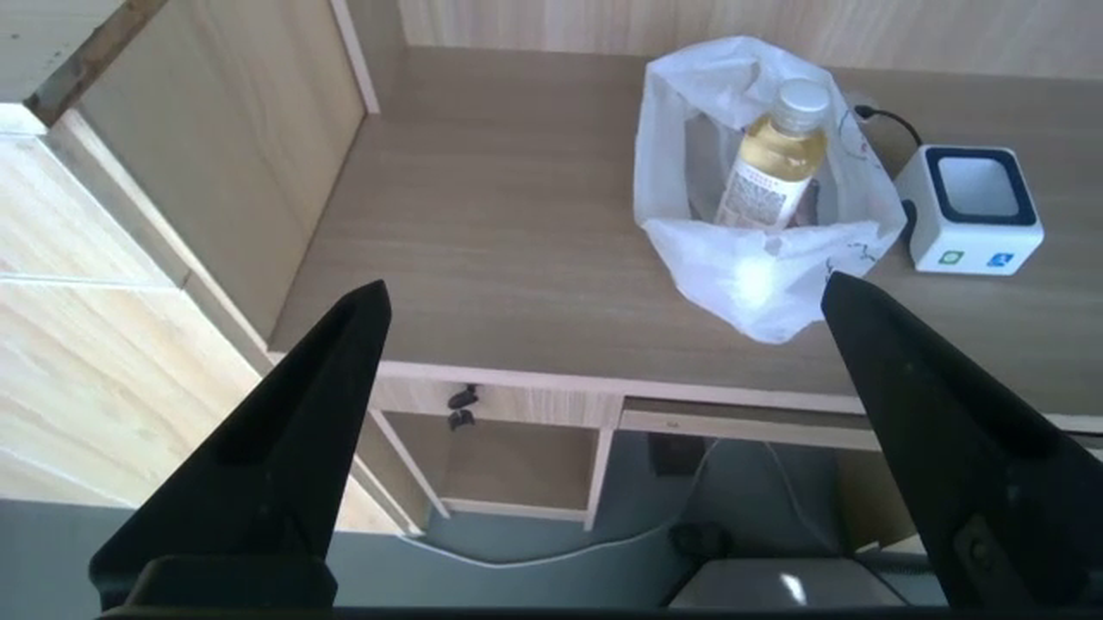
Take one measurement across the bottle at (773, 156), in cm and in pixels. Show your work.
True size ≈ 6.0 cm
Edges: (741, 143), (813, 172)
Size in the image = √((813 − 741)² + (172 − 143)²) = 78 px
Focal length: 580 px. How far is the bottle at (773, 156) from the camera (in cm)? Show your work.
Depth = focal length × true size ÷ size in the image = 580 × 6.0 ÷ 78 = 44.6 cm
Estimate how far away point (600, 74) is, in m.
0.732
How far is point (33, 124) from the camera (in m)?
0.288
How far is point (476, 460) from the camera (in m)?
1.073
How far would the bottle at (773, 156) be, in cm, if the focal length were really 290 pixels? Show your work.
Depth = focal length × true size ÷ size in the image = 290 × 6.0 ÷ 78 = 22.3 cm
